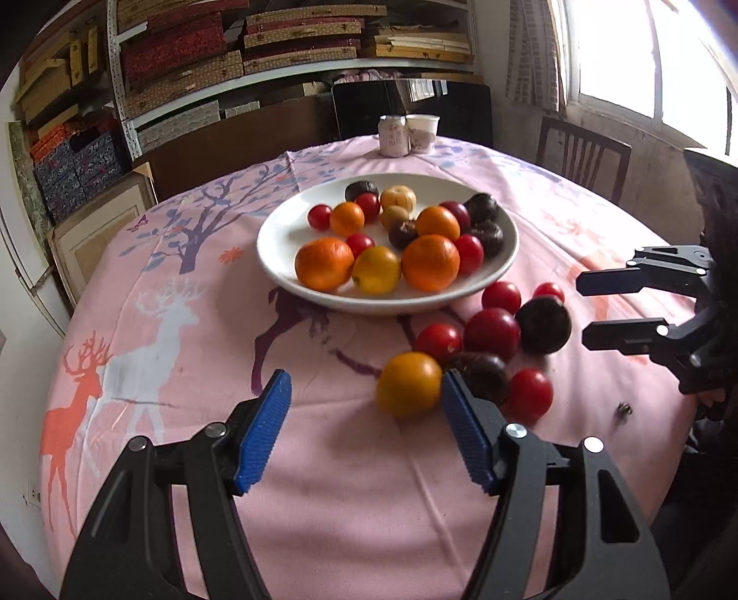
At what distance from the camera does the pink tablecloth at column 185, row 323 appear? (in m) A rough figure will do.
Estimated at 0.23 metres.
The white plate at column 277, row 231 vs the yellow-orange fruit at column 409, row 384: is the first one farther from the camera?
Yes
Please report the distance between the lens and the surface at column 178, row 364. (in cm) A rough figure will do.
The depth is 20 centimetres.
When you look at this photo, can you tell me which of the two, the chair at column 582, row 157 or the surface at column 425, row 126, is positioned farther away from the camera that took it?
I'd go with the chair at column 582, row 157.
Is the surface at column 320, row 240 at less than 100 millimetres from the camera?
No
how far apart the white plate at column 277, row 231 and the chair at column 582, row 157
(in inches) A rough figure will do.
Close to 40 inches.
